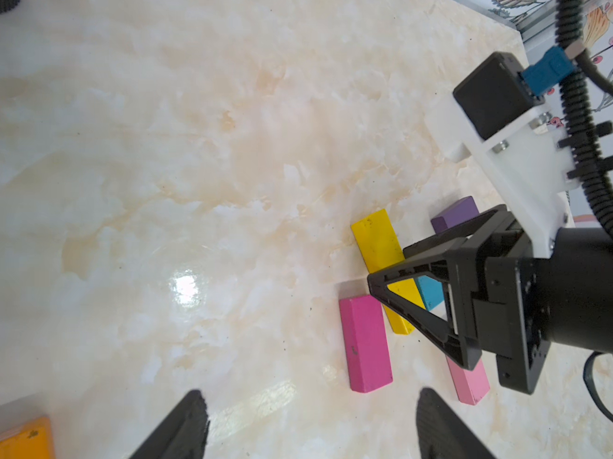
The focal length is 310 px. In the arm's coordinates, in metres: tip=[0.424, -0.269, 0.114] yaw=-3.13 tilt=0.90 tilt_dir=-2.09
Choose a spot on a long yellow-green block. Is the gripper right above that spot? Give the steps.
Long yellow-green block: pixel (375, 235)
Where the gripper would land: (217, 369)
Gap right in the picture ≈ 0.111 m
Gap up in the picture ≈ 0.086 m
Picture right, in the arm's axes = (cos(yaw), sin(yaw)) = (cos(-3.13), sin(-3.13)) = (-1.000, -0.012)
Picture up, in the arm's axes = (-sin(yaw), cos(yaw)) = (0.012, -1.000)
Move = gap right · picture right + gap up · picture up = 0.111 · (-1.000, -0.012) + 0.086 · (0.012, -1.000) = (-0.110, -0.087) m
Target = tip + move = (0.424, -0.269) + (-0.110, -0.087) = (0.314, -0.356) m
Distance to move = √((-0.110)² + (-0.087)²) = 0.140 m
Lined up (within 0.02 m)? 0.140 ≥ 0.02, so no
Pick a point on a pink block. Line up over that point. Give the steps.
Pink block: pixel (369, 361)
Where the gripper would land: (217, 369)
Gap right in the picture ≈ 0.101 m
Gap up in the picture ≈ 0.000 m
Picture right, in the arm's axes = (cos(yaw), sin(yaw)) = (cos(-3.13), sin(-3.13)) = (-1.000, -0.012)
Picture up, in the arm's axes = (-sin(yaw), cos(yaw)) = (0.012, -1.000)
Move = gap right · picture right + gap up · picture up = 0.101 · (-1.000, -0.012) + 0.000 · (0.012, -1.000) = (-0.101, -0.001) m
Target = tip + move = (0.424, -0.269) + (-0.101, -0.001) = (0.323, -0.270) m
Distance to move = √((-0.101)² + (-0.001)²) = 0.101 m
Already lined up (within 0.02 m)? 0.101 ≥ 0.02, so no
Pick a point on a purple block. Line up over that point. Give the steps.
Purple block: pixel (462, 209)
Where the gripper would land: (217, 369)
Gap right in the picture ≈ 0.228 m
Gap up in the picture ≈ 0.126 m
Picture right, in the arm's axes = (cos(yaw), sin(yaw)) = (cos(-3.13), sin(-3.13)) = (-1.000, -0.012)
Picture up, in the arm's axes = (-sin(yaw), cos(yaw)) = (0.012, -1.000)
Move = gap right · picture right + gap up · picture up = 0.228 · (-1.000, -0.012) + 0.126 · (0.012, -1.000) = (-0.226, -0.129) m
Target = tip + move = (0.424, -0.269) + (-0.226, -0.129) = (0.198, -0.398) m
Distance to move = √((-0.226)² + (-0.129)²) = 0.260 m
Already lined up (within 0.02 m)? 0.260 ≥ 0.02, so no
